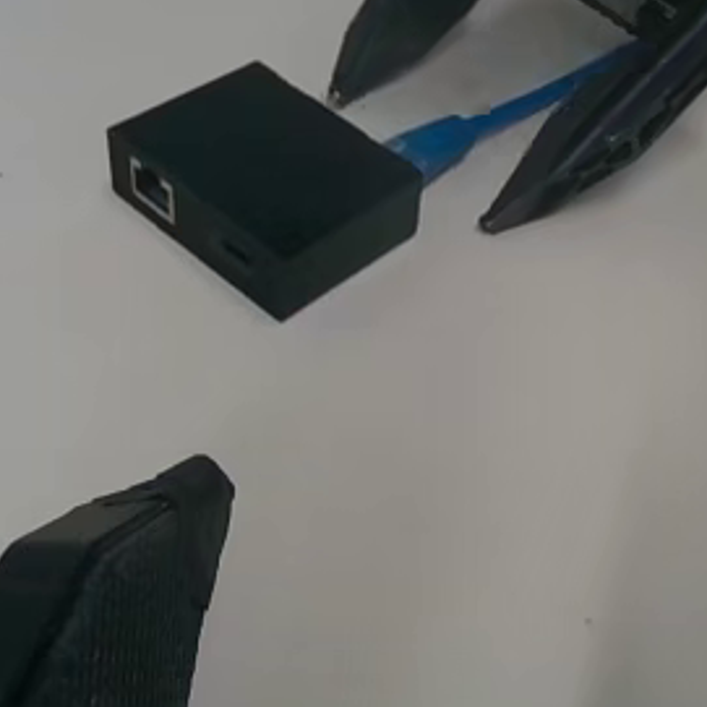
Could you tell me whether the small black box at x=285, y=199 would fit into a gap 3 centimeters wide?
no
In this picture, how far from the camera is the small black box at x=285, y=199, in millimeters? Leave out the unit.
216
